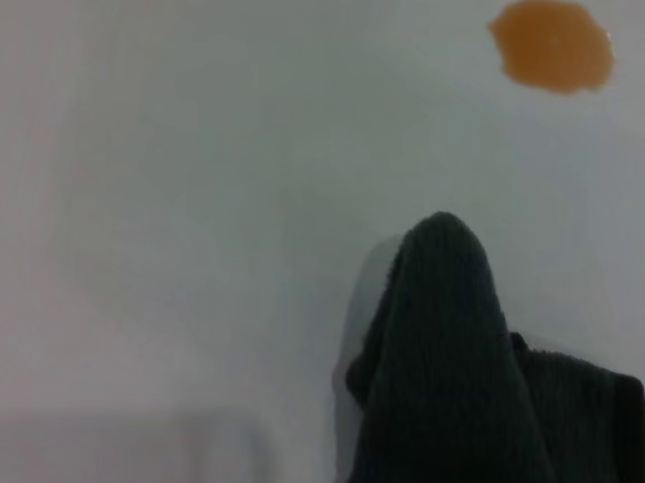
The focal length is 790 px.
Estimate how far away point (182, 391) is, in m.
0.200
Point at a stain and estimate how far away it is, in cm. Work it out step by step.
Location: (552, 44)
Endpoints: (493, 35), (613, 55)
Apparent span = √((613 − 493)² + (55 − 35)²) = 122 px
True span ≈ 4.1 cm
Distance = focal length × true span / apparent span = 790 × 4.1 / 122 = 26.5 cm
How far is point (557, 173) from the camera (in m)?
0.243
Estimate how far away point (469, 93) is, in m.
0.249
